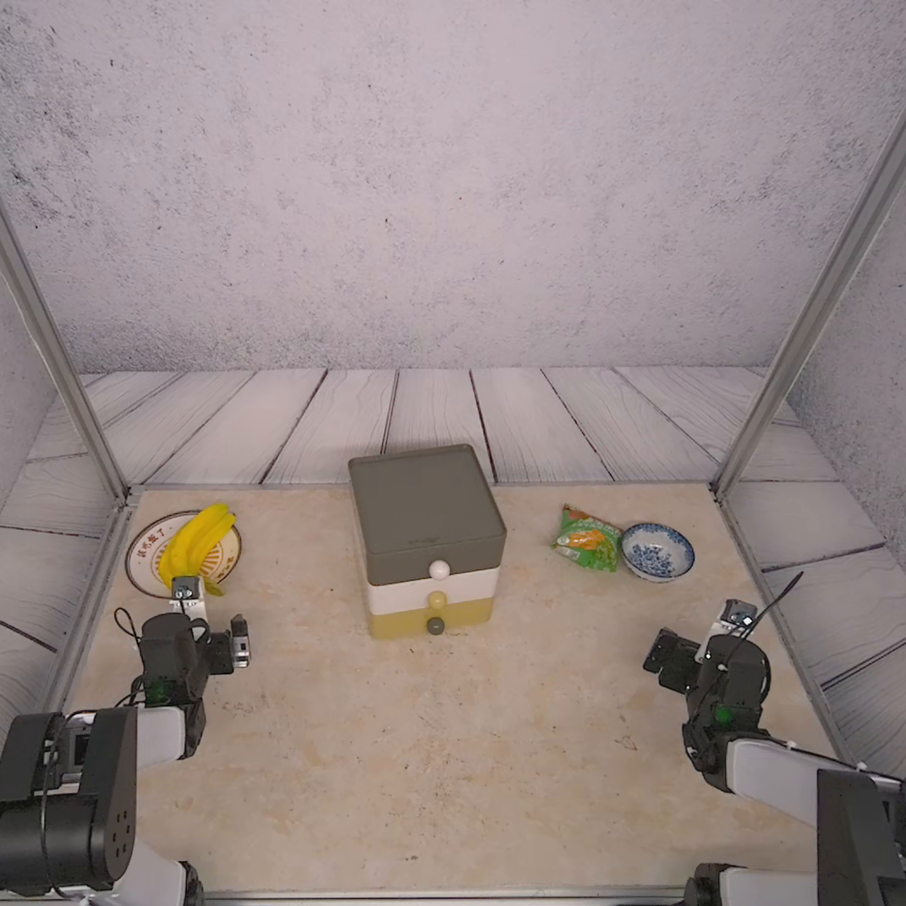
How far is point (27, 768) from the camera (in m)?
0.480
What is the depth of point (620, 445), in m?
1.210
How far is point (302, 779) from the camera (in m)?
0.881
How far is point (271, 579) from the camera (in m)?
1.104
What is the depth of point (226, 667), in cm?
87.5
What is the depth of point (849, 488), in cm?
94.2
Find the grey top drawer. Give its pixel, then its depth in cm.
(425, 513), 91.1 cm
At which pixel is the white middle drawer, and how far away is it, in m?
(463, 587), 0.945 m
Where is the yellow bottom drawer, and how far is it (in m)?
(437, 620), 0.998 m
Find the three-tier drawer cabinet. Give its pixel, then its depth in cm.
(430, 524), 89.6 cm
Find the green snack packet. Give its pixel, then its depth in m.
(588, 540), 1.083 m
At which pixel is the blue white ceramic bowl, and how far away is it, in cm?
(650, 550), 111.7 cm
